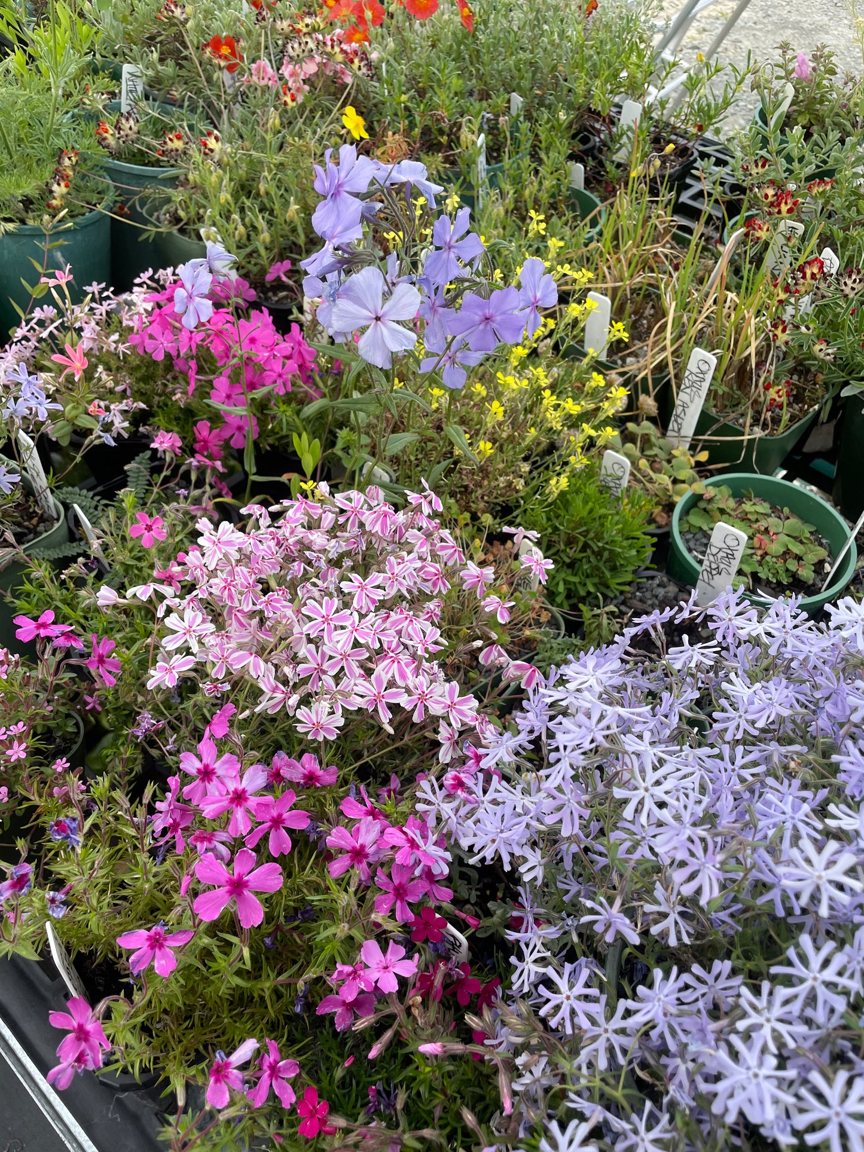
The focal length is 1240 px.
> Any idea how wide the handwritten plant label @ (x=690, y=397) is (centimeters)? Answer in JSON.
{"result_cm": 1.9}
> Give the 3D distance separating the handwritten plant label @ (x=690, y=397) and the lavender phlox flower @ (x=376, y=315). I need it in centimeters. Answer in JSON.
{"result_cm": 34.9}
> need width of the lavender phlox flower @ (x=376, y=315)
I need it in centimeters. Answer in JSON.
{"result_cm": 4.2}
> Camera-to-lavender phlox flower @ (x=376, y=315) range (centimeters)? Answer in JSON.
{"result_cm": 59.4}
